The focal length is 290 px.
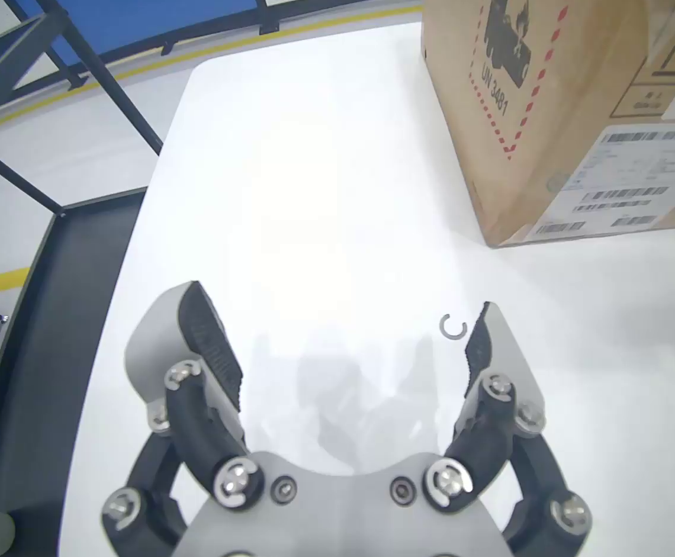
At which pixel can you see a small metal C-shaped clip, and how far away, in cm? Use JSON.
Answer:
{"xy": [454, 327], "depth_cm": 18.5}

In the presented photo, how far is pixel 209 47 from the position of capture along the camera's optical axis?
187.0cm

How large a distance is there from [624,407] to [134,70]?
9.077 ft

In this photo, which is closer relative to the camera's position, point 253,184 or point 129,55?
point 253,184

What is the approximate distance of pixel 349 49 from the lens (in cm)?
37.4

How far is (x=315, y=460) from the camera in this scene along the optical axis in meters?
0.156

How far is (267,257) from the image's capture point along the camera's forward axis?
238 millimetres

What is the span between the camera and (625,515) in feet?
0.381

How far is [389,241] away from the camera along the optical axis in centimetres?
22.9

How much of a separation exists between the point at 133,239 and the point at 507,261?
331 mm

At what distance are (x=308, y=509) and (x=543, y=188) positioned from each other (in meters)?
0.188

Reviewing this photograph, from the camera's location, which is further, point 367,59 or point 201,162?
point 367,59

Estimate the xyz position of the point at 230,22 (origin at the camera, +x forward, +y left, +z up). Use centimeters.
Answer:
(184.0, 71.2, 168.8)

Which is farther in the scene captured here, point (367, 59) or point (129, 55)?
point (129, 55)

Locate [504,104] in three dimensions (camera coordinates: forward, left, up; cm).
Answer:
(16.2, -9.8, 10.3)

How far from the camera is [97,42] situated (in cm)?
179.8

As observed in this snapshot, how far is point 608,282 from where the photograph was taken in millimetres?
185

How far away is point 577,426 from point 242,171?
336mm
